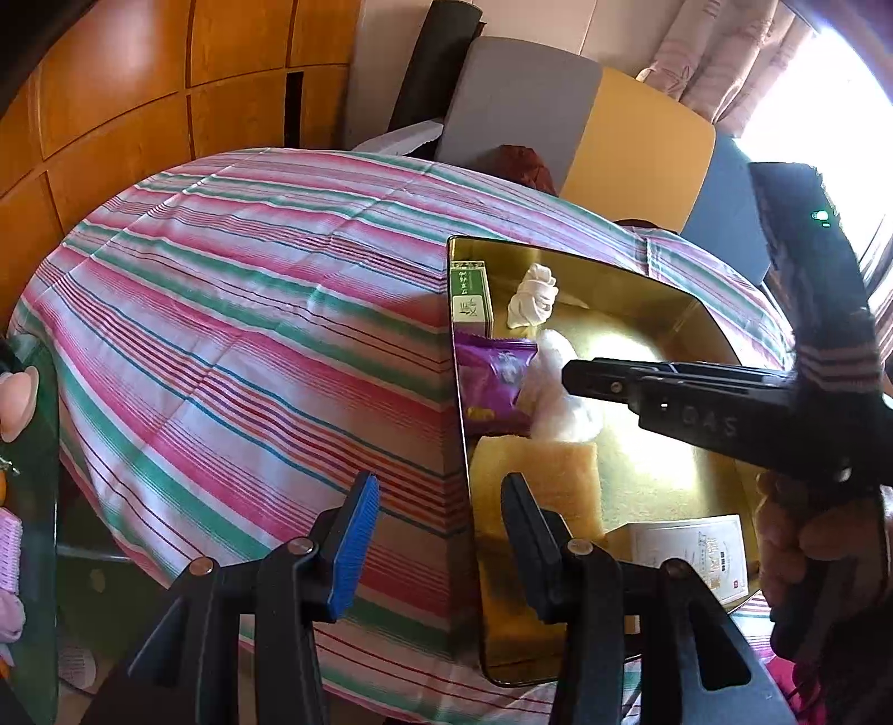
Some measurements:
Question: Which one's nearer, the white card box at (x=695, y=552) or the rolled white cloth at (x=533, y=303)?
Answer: The closer one is the white card box.

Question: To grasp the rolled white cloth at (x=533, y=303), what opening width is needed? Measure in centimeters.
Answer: 3.1 cm, roughly.

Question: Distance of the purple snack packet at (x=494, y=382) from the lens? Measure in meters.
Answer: 0.185 m from the camera.

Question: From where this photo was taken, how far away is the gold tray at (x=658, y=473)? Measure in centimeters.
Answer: Maybe 21.0 cm.

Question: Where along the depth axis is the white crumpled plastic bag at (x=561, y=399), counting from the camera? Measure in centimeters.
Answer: It's roughly 17.6 cm from the lens.

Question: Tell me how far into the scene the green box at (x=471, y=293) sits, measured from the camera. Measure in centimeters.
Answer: Roughly 22.6 cm from the viewpoint.

